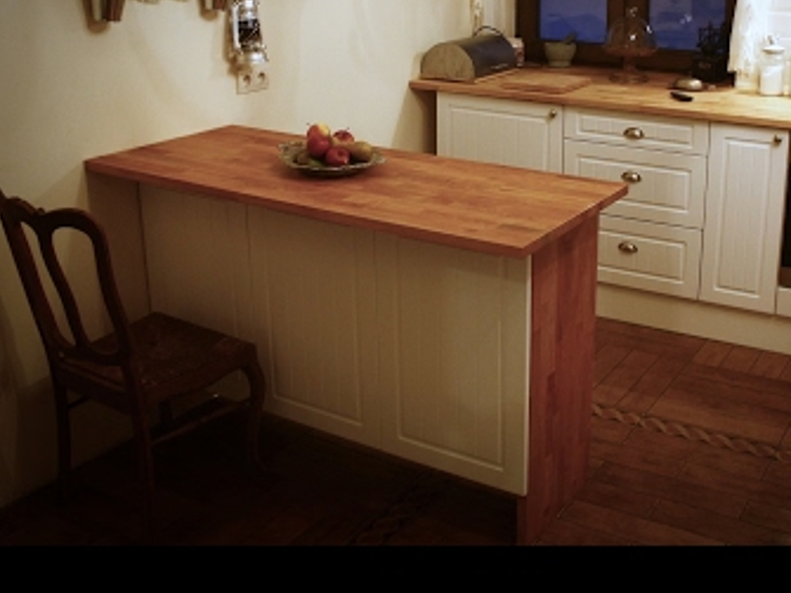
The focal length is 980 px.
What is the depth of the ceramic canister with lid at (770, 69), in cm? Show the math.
Edges: (772, 43), (770, 96)
Physical size ≈ 20.6 cm
Apparent size = √((772 - 770)² + (96 - 43)²) = 53 px
Distance from the camera = focal length · physical size / apparent size = 980 · 20.6 / 53 = 380.9 cm
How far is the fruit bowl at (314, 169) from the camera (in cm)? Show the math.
Edges: (278, 151), (384, 161)
Physical size ≈ 28.5 cm
Apparent size = √((384 - 278)² + (161 - 151)²) = 106 px
Distance from the camera = focal length · physical size / apparent size = 980 · 28.5 / 106 = 263.5 cm
